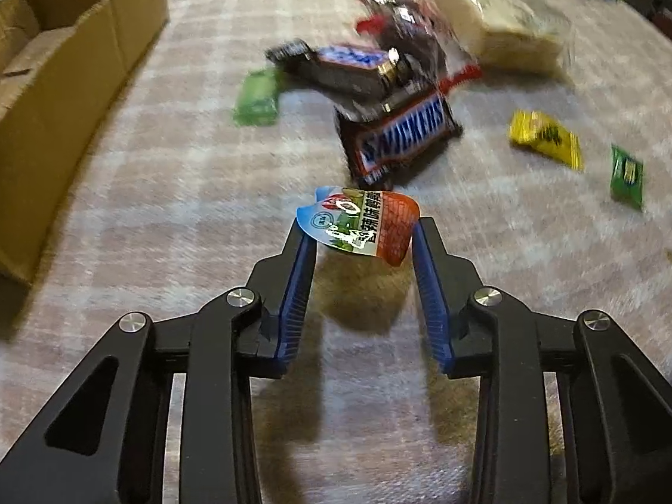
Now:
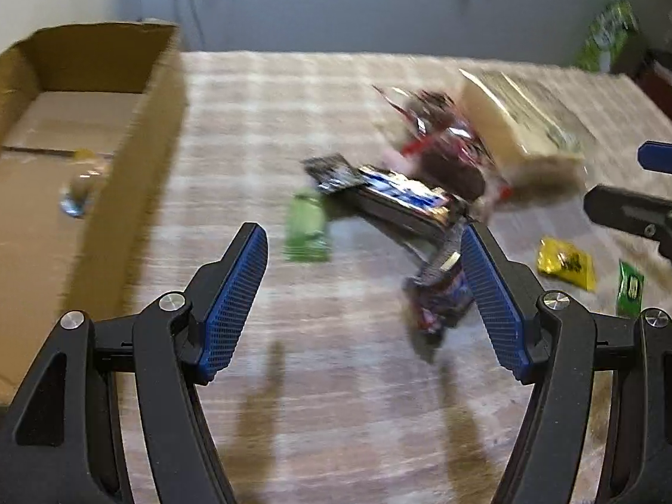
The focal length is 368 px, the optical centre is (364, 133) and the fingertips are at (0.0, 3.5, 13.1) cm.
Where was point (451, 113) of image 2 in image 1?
[414, 1]
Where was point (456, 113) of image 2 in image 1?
[419, 2]
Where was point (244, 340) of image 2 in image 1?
[177, 190]
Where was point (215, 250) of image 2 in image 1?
[167, 122]
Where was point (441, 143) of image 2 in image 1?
[396, 18]
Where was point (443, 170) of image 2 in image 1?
[401, 44]
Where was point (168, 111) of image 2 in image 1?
[143, 20]
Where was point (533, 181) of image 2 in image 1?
[503, 59]
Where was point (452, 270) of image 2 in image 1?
[392, 111]
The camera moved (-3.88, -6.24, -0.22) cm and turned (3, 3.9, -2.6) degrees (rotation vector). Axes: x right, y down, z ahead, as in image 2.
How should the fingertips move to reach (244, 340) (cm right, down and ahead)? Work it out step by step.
Match in image 1: (177, 190)
Lens distortion: too large to triangulate
Estimated depth: about 13.6 cm
Right of the camera: about -5.2 cm
Down from the camera: about 9.0 cm
From the fingertips = (right, down, depth) - fingertips = (-5.2, 9.0, 13.6) - (0.0, 3.5, 13.1) = (-5.2, 5.5, 0.5) cm
Between the fingers? no
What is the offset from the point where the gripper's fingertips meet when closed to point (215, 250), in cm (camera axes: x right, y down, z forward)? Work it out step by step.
Match in image 1: (167, 122)
Lens distortion: too large to triangulate
Estimated depth: about 16.9 cm
Right of the camera: about -7.6 cm
Down from the camera: about 5.9 cm
From the fingertips = (right, down, depth) - fingertips = (-7.6, 5.9, 16.9) - (0.0, 3.5, 13.1) = (-7.6, 2.4, 3.8) cm
Between the fingers? no
